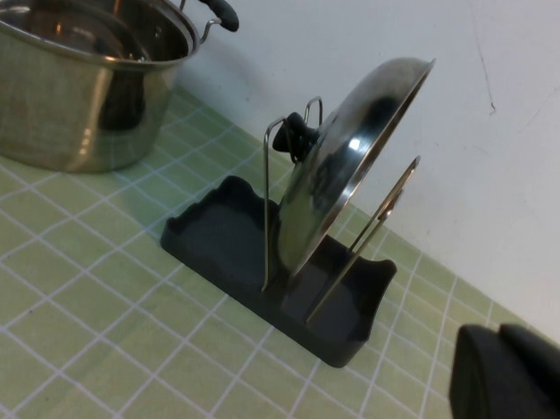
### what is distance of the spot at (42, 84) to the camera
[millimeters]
442 mm

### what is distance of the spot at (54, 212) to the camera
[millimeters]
468 mm

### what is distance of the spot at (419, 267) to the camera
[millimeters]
656 mm

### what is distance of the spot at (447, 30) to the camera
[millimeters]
585 mm

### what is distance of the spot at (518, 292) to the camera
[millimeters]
657 mm

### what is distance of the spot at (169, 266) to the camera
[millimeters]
477 mm

